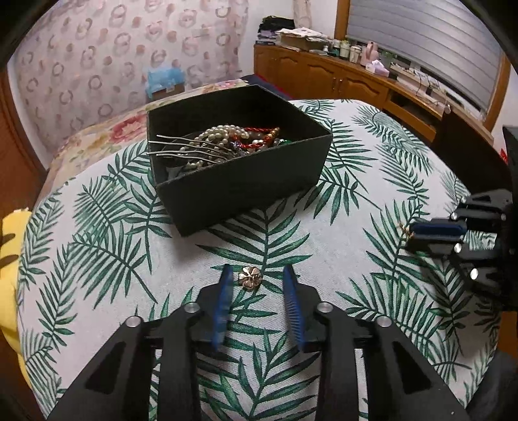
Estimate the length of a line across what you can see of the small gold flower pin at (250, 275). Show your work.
Actual size: about 1.6 cm
Edge pixels: (250, 266), (250, 290)
Size in the image = 290 - 266 = 24 px
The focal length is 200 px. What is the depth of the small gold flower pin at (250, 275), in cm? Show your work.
Depth = focal length * actual size / size in the image = 200 * 1.6 / 24 = 13.3 cm
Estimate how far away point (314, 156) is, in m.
0.14
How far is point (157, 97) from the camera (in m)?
1.30
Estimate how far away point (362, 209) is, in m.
0.17
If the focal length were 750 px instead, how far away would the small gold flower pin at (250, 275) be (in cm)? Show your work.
Depth = focal length * actual size / size in the image = 750 * 1.6 / 24 = 50.0 cm
